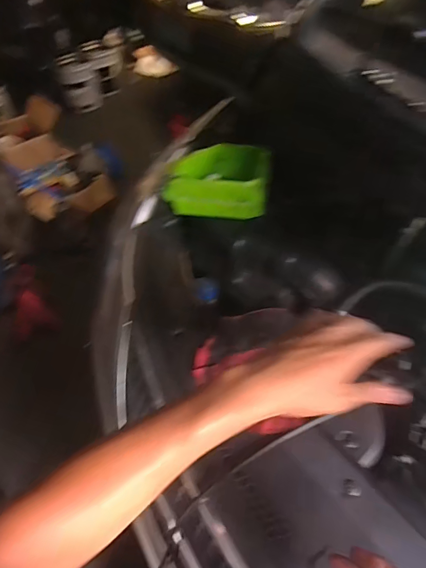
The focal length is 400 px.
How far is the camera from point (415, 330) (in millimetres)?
680

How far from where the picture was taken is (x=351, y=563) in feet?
1.139

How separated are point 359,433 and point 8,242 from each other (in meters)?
1.830

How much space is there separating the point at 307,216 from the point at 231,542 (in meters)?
0.631

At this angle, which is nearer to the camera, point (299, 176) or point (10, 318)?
point (299, 176)

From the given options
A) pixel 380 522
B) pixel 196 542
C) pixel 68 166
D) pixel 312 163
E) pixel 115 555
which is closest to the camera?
pixel 380 522

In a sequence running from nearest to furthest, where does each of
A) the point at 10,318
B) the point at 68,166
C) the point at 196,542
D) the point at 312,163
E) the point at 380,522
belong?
the point at 380,522 < the point at 196,542 < the point at 312,163 < the point at 10,318 < the point at 68,166

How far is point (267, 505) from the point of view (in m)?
0.493

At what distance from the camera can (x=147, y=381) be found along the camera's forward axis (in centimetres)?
65.4

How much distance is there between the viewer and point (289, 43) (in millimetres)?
843

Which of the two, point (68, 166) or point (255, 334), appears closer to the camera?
point (255, 334)

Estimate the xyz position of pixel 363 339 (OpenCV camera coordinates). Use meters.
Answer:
(0.151, 0.056, 0.397)

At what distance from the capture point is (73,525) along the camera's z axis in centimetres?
31.0

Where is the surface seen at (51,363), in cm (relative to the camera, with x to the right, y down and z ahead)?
(-75.6, 37.1, 186.1)

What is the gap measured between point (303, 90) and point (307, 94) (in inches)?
0.61

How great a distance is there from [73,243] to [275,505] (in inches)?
82.58

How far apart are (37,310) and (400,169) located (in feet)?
5.369

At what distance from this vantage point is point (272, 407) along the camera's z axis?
0.361 m

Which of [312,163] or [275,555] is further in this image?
[312,163]

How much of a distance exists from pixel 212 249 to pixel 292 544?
1.918 ft

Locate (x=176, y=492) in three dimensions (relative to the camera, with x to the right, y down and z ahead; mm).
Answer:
(-54, 306, 584)

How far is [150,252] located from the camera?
79.6 centimetres

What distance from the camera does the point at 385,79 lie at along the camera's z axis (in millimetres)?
693
